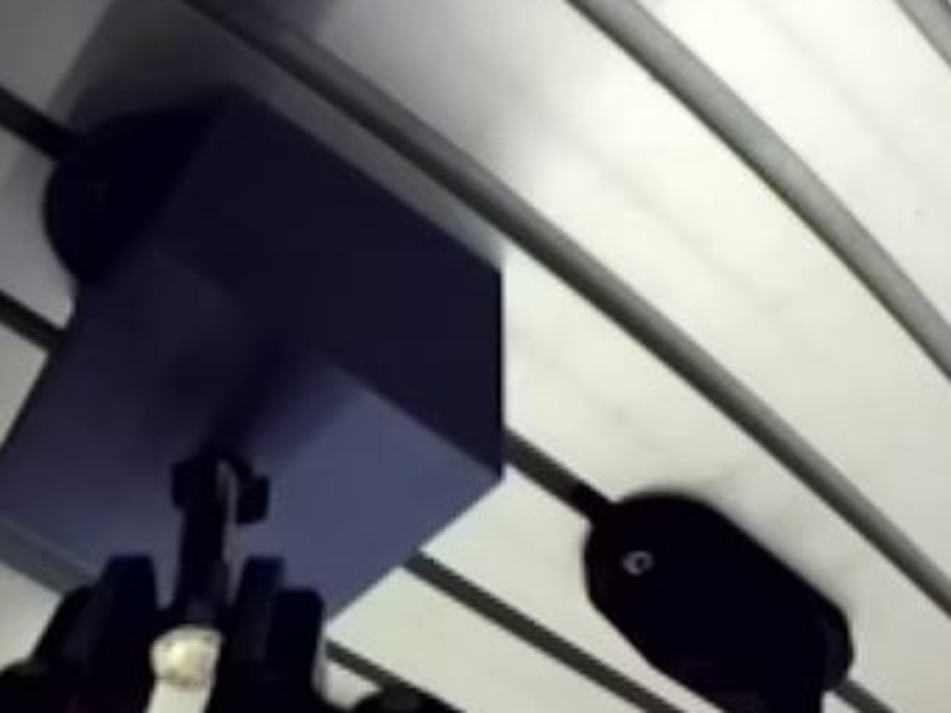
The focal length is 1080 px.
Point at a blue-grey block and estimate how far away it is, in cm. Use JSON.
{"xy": [286, 334], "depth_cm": 17.3}
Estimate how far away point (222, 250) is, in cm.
17.4
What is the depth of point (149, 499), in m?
0.199
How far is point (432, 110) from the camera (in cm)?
21.4
